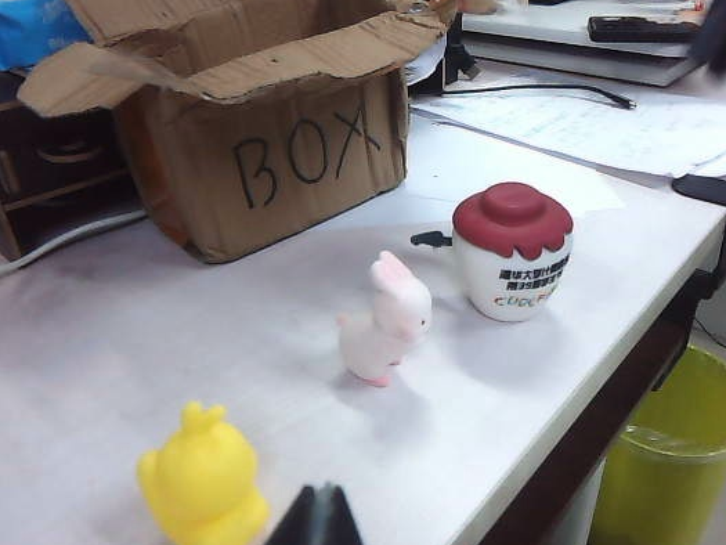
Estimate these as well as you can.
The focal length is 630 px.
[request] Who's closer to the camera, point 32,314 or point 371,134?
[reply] point 32,314
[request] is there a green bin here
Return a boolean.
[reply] True
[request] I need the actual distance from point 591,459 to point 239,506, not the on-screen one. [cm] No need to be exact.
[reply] 23
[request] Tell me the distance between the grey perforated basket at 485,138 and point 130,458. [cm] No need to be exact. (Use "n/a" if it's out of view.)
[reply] n/a
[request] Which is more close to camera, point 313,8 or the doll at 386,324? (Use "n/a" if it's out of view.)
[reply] doll at 386,324
